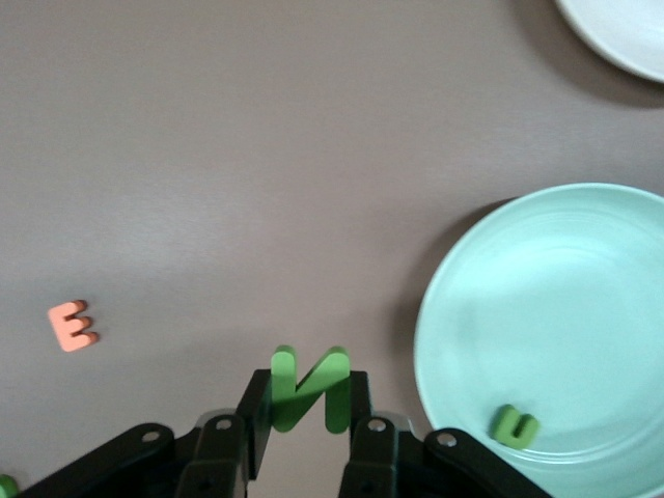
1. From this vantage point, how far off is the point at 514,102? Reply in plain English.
Looking through the camera, the point at 514,102 is about 252 millimetres away.
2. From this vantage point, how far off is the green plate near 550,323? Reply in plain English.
Looking through the camera, the green plate near 550,323 is about 257 millimetres away.
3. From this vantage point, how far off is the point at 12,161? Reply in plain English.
Looking through the camera, the point at 12,161 is about 267 millimetres away.
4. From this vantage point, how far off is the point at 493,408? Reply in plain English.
Looking through the camera, the point at 493,408 is about 260 millimetres away.
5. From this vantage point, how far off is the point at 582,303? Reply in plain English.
Looking through the camera, the point at 582,303 is about 255 millimetres away.
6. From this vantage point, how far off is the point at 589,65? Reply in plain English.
Looking through the camera, the point at 589,65 is about 249 millimetres away.
